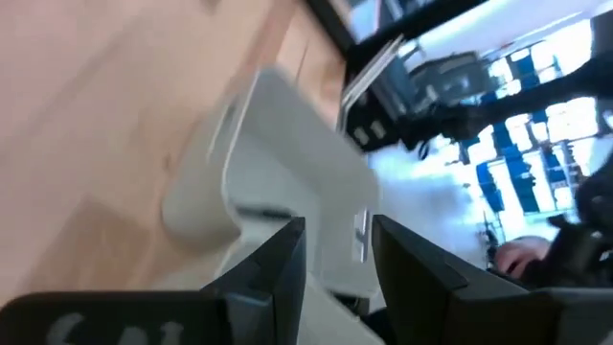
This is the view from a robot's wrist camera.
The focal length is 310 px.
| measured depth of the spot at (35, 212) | 6.6 inches |
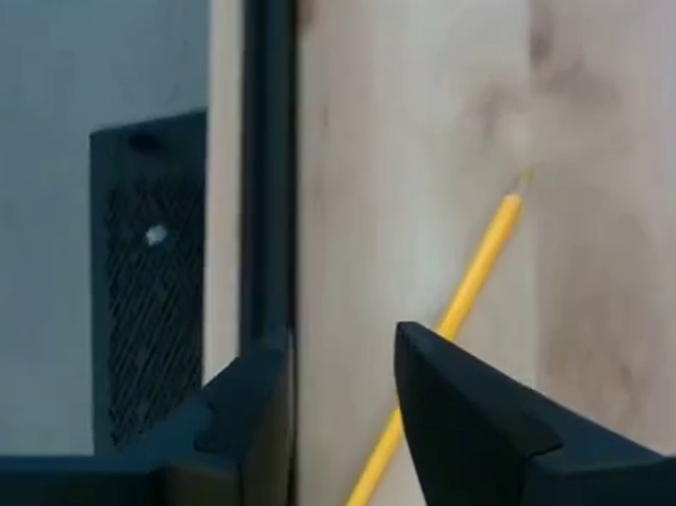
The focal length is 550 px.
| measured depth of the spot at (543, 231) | 8.3 inches |
